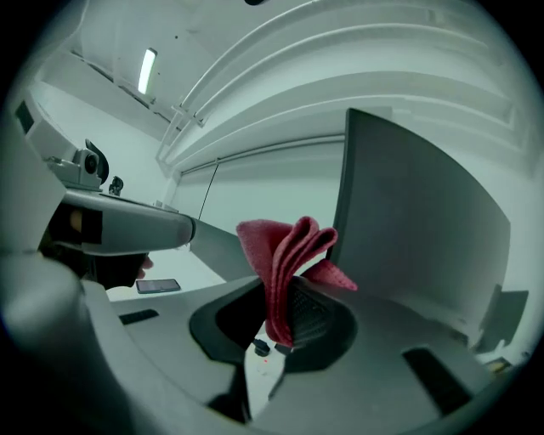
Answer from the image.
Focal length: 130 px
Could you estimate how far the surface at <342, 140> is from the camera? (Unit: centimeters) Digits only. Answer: 70.4
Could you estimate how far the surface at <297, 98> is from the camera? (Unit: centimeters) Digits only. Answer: 72.4
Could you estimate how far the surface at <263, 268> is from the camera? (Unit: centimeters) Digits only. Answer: 9.6
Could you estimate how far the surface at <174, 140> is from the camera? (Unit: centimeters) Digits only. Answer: 169.1
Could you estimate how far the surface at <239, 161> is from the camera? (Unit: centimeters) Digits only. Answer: 130.7
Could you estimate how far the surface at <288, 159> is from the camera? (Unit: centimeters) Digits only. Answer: 92.8
